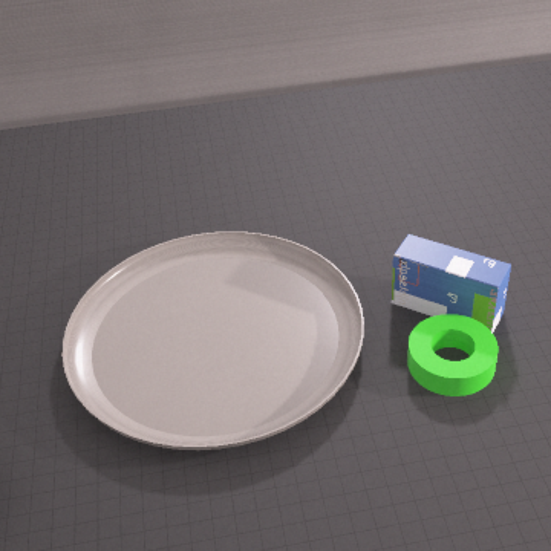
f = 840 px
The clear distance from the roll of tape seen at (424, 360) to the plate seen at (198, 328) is 3.4 cm.
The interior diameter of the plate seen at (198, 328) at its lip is 22.3 cm.
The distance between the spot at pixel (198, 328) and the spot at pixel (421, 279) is 17.6 cm.
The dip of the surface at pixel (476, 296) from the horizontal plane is 90°.
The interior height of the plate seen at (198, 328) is 1.3 cm.
